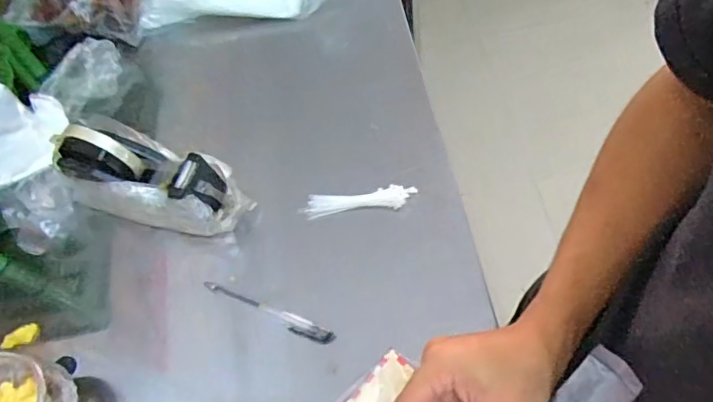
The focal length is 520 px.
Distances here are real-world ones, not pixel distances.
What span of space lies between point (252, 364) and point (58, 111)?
406 millimetres

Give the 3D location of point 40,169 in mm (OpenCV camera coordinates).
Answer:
(-370, -37, 607)

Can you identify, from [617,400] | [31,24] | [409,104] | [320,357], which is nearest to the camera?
[617,400]

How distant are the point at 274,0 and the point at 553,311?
0.569 metres

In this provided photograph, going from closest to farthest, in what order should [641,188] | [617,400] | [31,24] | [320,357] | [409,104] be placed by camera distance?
[617,400]
[641,188]
[320,357]
[31,24]
[409,104]

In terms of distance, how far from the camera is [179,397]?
0.487 metres

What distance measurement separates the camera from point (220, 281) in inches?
21.19

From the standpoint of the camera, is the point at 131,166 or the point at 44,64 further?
the point at 44,64

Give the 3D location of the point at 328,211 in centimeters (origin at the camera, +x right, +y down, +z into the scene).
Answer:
(-3.0, 1.1, 55.9)

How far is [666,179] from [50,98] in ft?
2.211

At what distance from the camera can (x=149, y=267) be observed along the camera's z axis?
579 millimetres

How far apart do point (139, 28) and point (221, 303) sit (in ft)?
1.483

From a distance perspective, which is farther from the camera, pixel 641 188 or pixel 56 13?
pixel 56 13

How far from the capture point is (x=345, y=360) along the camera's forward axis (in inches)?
19.09

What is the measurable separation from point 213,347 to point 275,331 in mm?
62

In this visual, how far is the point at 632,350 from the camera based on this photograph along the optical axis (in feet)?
1.055

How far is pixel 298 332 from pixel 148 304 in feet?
0.593

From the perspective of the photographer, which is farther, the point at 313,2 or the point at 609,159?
the point at 313,2

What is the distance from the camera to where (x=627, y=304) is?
13.63 inches

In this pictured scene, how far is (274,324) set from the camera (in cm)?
50.3

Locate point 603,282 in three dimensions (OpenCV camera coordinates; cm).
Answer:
(17.1, 5.6, 35.9)

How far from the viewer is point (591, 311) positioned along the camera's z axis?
1.171 ft

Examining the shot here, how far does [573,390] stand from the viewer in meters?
0.343
